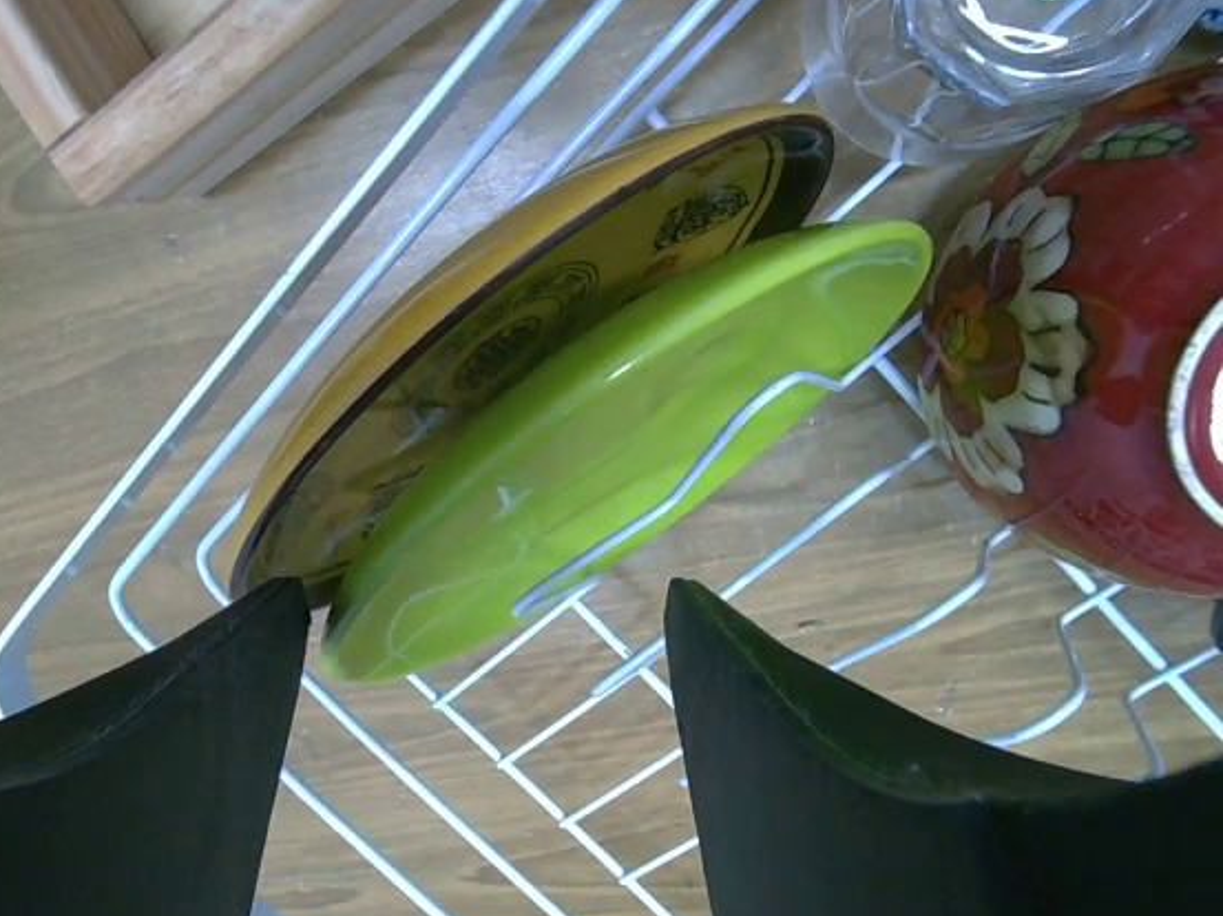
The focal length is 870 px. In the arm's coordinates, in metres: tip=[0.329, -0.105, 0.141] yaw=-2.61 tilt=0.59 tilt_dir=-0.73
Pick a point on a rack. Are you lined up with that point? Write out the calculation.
Rack: at (140, 532)
Going straight down, the gripper lands at: (493, 581)
Gap right in the picture: about -0.164 m
Gap up in the picture: about -0.048 m (measured in the arm's xy plane; from this camera angle, the point appears above the landing spot)
Picture right, in the arm's axes = (cos(yaw), sin(yaw)) = (cos(-2.61), sin(-2.61)) = (-0.862, -0.507)
Picture up, in the arm's axes = (-sin(yaw), cos(yaw)) = (0.507, -0.862)
Move = gap right * picture right + gap up * picture up = -0.164 * (-0.862, -0.507) + (-0.048) * (0.507, -0.862) = (0.117, 0.125) m
Goal = tip + move = (0.329, -0.105) + (0.117, 0.125) = (0.446, 0.020) m
Length of the move = sqrt(0.117^2 + 0.125^2) = 0.171 m
Lined up (within 0.02 m)? 0.171 >= 0.02, so no
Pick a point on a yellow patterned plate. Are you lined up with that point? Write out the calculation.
Yellow patterned plate: at (715, 184)
Going straight down, the gripper lands at: (493, 581)
Gap right in the picture: about 0.034 m
Gap up in the picture: about 0.068 m
Picture right, in the arm's axes = (cos(yaw), sin(yaw)) = (cos(-2.61), sin(-2.61)) = (-0.862, -0.507)
Picture up, in the arm's axes = (-sin(yaw), cos(yaw)) = (0.507, -0.862)
Move = gap right * picture right + gap up * picture up = 0.034 * (-0.862, -0.507) + 0.068 * (0.507, -0.862) = (0.005, -0.076) m
Goal = tip + move = (0.329, -0.105) + (0.005, -0.076) = (0.334, -0.181) m
Length of the move = sqrt(0.005^2 + (-0.076)^2) = 0.076 m
Lined up (within 0.02 m)? 0.076 >= 0.02, so no
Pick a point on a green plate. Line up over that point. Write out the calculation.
Green plate: at (556, 472)
Going straight down, the gripper lands at: (493, 581)
Gap right in the picture: about 0.012 m
Gap up in the picture: about 0.025 m
Picture right, in the arm's axes = (cos(yaw), sin(yaw)) = (cos(-2.61), sin(-2.61)) = (-0.862, -0.507)
Picture up, in the arm's axes = (-sin(yaw), cos(yaw)) = (0.507, -0.862)
Move = gap right * picture right + gap up * picture up = 0.012 * (-0.862, -0.507) + 0.025 * (0.507, -0.862) = (0.002, -0.028) m
Goal = tip + move = (0.329, -0.105) + (0.002, -0.028) = (0.331, -0.133) m
Length of the move = sqrt(0.002^2 + (-0.028)^2) = 0.028 m
Lined up before the move (within 0.02 m)? 0.028 >= 0.02, so no
